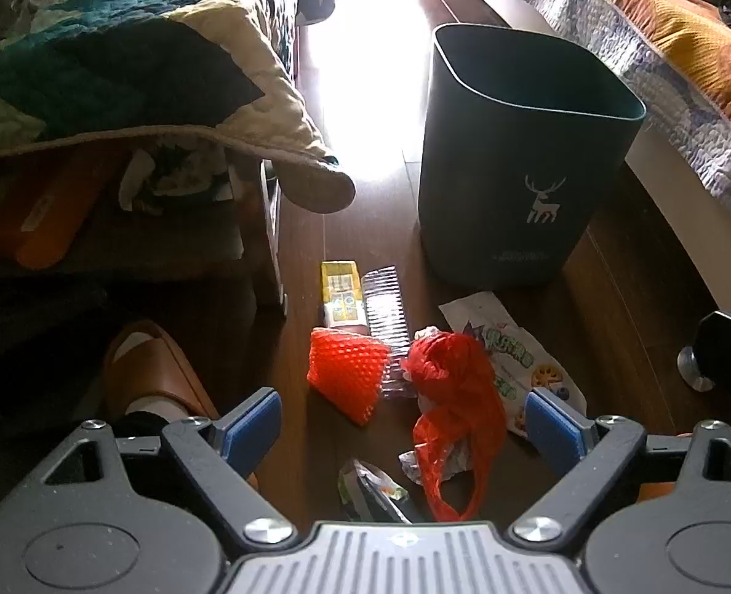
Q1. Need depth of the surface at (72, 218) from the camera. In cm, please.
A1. The camera is 48.0 cm from the surface at (72, 218).

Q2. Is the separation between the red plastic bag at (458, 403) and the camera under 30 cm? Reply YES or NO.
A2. NO.

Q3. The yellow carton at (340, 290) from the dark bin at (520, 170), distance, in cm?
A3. 24.8 cm

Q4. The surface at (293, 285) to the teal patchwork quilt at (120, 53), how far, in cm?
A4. The distance is about 38.1 cm.

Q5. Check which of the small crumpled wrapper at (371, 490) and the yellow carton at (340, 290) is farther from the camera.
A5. Probably the yellow carton.

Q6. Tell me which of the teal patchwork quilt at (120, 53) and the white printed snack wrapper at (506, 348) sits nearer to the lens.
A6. The nearer one is the teal patchwork quilt.

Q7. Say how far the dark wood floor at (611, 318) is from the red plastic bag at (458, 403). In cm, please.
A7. Somewhere around 29.9 cm.

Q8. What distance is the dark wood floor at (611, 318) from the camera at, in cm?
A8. About 58.4 cm.

